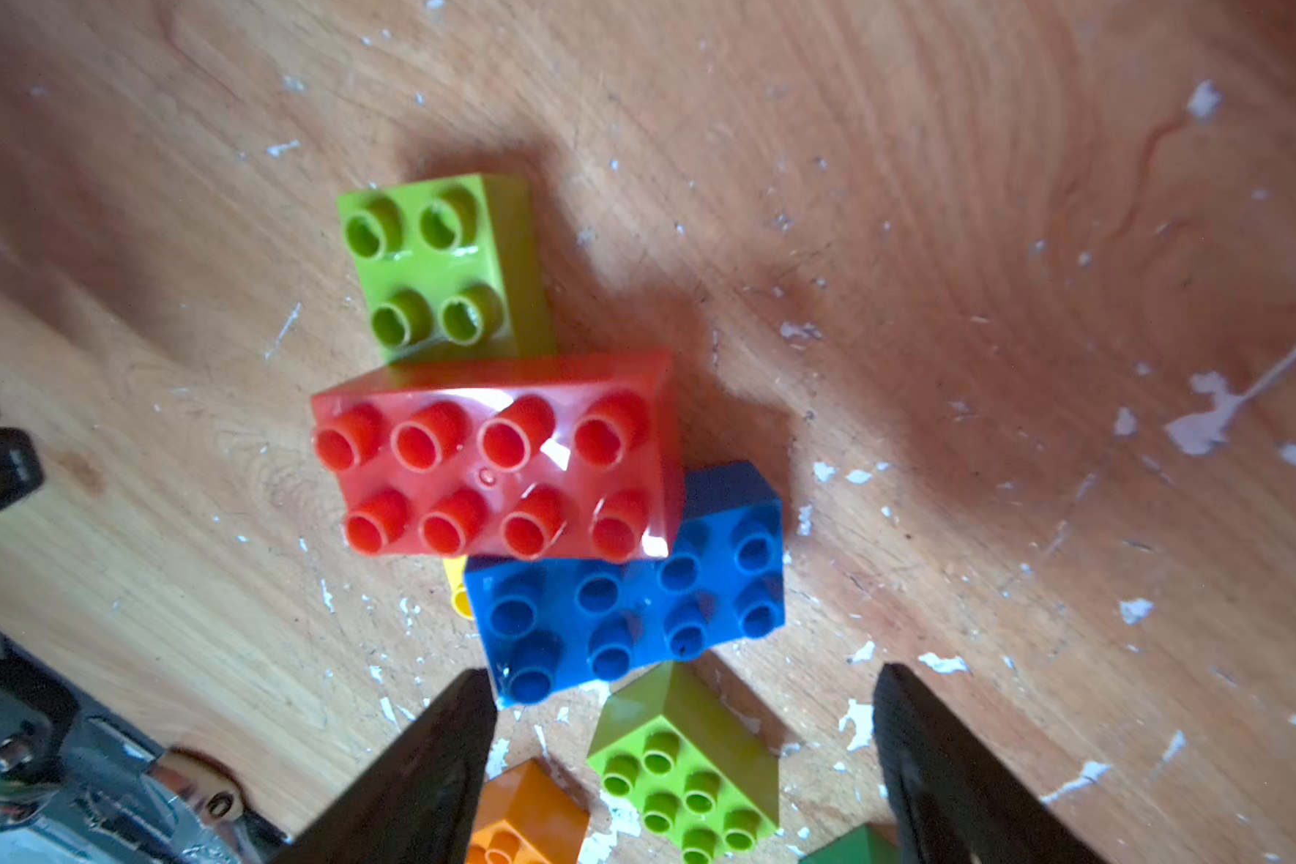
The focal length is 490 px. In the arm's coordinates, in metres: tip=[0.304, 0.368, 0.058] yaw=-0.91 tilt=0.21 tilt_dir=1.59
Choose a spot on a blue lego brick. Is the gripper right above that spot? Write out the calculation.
Blue lego brick: at (576, 621)
Going straight down, the gripper lands at: (699, 647)
Offset right in the picture ≈ -0.026 m
Offset up in the picture ≈ 0.005 m
Picture right, in the arm's axes = (cos(yaw), sin(yaw)) = (cos(-0.91), sin(-0.91)) = (0.614, -0.790)
Picture up, in the arm's axes = (-sin(yaw), cos(yaw)) = (0.790, 0.614)
Move = offset right · picture right + offset up · picture up = -0.026 · (0.614, -0.790) + 0.005 · (0.790, 0.614) = (-0.012, 0.024) m
Goal = tip + move = (0.304, 0.368) + (-0.012, 0.024) = (0.292, 0.392) m
Distance to move = √((-0.012)² + 0.024²) = 0.027 m
Lined up (within 0.02 m)? 0.027 ≥ 0.02, so no
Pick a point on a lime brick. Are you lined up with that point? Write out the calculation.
Lime brick: at (439, 239)
Going straight down, the gripper lands at: (699, 647)
Offset right in the picture ≈ -0.053 m
Offset up in the picture ≈ 0.077 m
Picture right, in the arm's axes = (cos(yaw), sin(yaw)) = (cos(-0.91), sin(-0.91)) = (0.614, -0.790)
Picture up, in the arm's axes = (-sin(yaw), cos(yaw)) = (0.790, 0.614)
Move = offset right · picture right + offset up · picture up = -0.053 · (0.614, -0.790) + 0.077 · (0.790, 0.614) = (0.028, 0.089) m
Goal = tip + move = (0.304, 0.368) + (0.028, 0.089) = (0.332, 0.457) m
Distance to move = √(0.028² + 0.089²) = 0.093 m
Lined up (within 0.02 m)? 0.093 ≥ 0.02, so no
